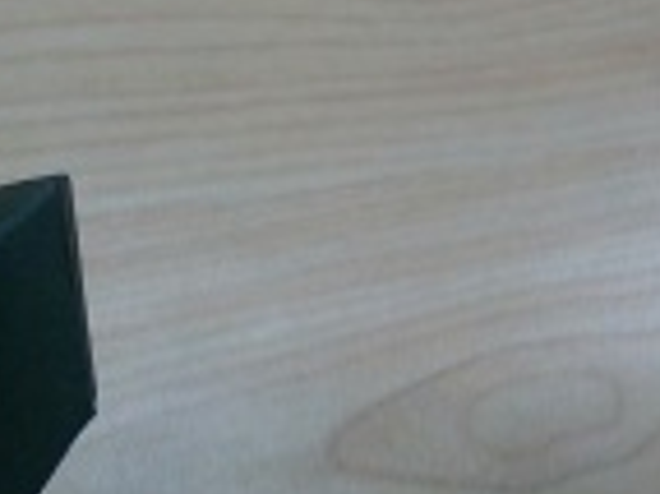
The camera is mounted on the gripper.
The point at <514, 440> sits 14.5 centimetres from the camera.
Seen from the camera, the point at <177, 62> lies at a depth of 18.5 centimetres.
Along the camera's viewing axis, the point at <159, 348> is 15.1 centimetres out.
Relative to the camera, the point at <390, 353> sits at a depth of 15.2 centimetres.
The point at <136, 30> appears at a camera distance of 18.9 centimetres.
